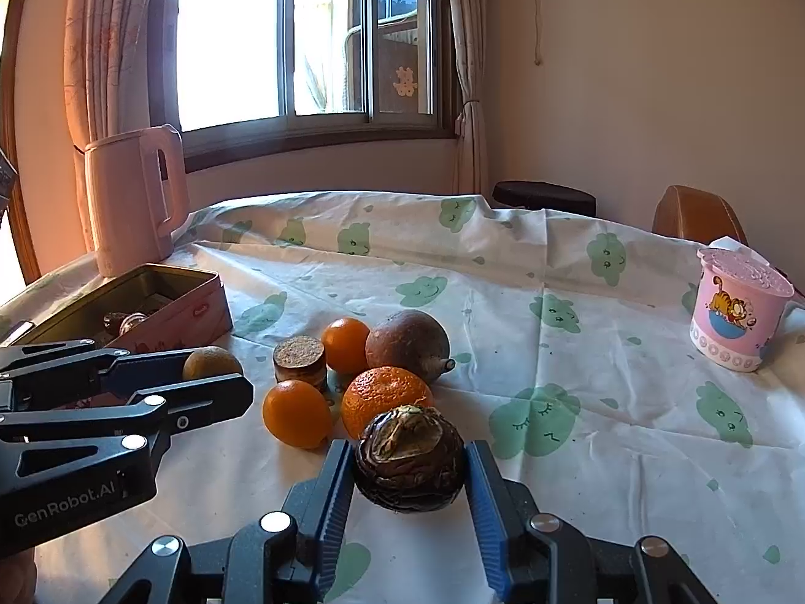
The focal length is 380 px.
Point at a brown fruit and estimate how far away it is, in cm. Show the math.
Position in the image: (410, 340)
Edges: (371, 332), (449, 354)
Size in the image = sqrt((449 - 371)^2 + (354 - 332)^2) = 81 px
Actual size ≈ 4.7 cm
Depth = focal length * actual size / size in the image = 380 * 4.7 / 81 = 22.0 cm
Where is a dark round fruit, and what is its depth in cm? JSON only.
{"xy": [410, 465], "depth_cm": 10.7}
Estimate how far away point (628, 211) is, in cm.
194.5
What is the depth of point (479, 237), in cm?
38.7
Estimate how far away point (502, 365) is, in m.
0.245
